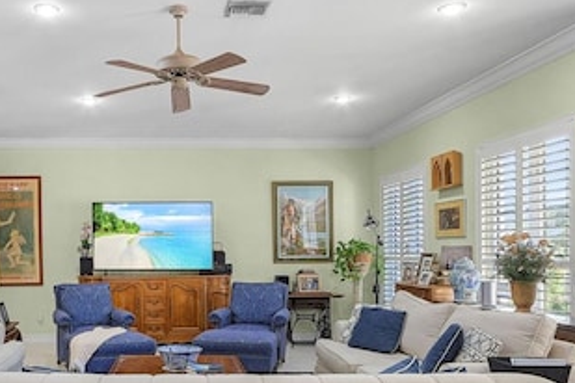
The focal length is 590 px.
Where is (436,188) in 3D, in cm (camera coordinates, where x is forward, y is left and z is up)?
(647, -145, -1)

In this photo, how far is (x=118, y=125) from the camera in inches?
276

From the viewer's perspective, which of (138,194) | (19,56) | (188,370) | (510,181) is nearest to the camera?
(188,370)

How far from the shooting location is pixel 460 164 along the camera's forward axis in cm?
612

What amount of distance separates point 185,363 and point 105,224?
161 inches

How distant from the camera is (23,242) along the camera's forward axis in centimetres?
735

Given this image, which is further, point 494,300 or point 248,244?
point 248,244

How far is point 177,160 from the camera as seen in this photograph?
26.0ft

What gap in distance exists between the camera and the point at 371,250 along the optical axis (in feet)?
25.9

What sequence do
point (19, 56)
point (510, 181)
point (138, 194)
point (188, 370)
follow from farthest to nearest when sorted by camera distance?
1. point (138, 194)
2. point (510, 181)
3. point (19, 56)
4. point (188, 370)

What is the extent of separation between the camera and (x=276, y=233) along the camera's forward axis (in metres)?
8.16

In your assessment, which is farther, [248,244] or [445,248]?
[248,244]

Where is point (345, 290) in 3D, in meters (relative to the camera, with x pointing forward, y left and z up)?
(8.32, -0.76, -1.38)

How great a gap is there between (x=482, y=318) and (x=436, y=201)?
2898 mm

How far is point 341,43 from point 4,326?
376 cm

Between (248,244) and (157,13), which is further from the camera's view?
(248,244)

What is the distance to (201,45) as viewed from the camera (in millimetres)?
4565

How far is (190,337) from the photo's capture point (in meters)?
7.20

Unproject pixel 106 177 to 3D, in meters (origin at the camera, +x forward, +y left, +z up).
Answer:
(7.67, 2.39, 0.20)

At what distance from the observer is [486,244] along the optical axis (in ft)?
18.3

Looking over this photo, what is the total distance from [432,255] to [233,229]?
108 inches

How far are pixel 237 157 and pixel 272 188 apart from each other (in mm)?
640

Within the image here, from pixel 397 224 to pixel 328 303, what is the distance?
4.56ft
